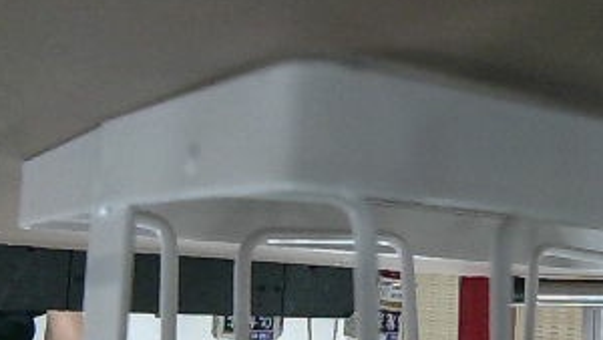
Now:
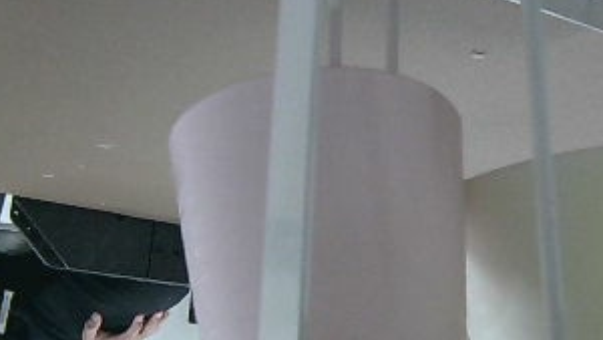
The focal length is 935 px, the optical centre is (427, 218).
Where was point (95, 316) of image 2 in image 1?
hidden
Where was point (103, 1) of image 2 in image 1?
out of view
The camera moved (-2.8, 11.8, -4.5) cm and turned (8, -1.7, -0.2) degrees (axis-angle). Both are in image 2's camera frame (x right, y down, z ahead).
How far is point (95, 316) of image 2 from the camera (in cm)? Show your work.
Match in image 1: hidden, so can't triangulate
Estimated depth ≈ 161.8 cm
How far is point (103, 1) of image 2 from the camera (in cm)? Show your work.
Match in image 1: out of view, so can't triangulate
Estimated depth ≈ 35.4 cm
